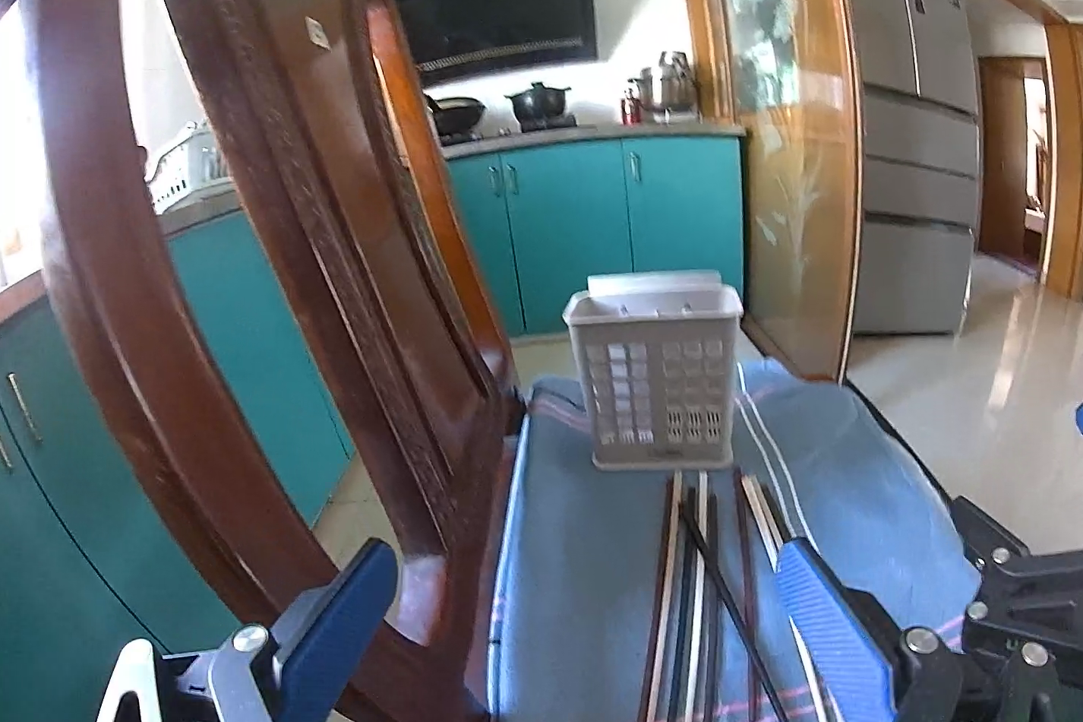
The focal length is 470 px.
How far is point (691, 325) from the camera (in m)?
0.352
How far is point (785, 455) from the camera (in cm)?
41.4
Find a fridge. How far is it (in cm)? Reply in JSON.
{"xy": [908, 150], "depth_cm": 118.8}
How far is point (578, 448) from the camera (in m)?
0.463
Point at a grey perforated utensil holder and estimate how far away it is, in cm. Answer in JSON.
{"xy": [653, 378], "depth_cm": 38.4}
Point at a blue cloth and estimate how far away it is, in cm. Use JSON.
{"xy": [582, 606], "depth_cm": 30.8}
